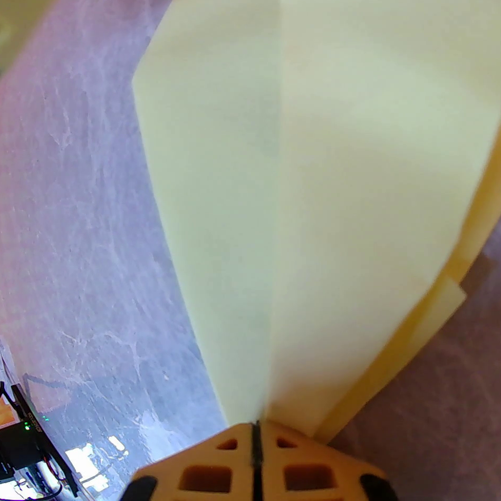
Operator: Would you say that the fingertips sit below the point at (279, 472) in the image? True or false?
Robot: false
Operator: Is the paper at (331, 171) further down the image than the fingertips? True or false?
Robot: false
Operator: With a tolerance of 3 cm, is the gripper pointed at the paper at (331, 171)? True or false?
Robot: false
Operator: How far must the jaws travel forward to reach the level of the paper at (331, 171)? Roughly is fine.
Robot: 1 cm
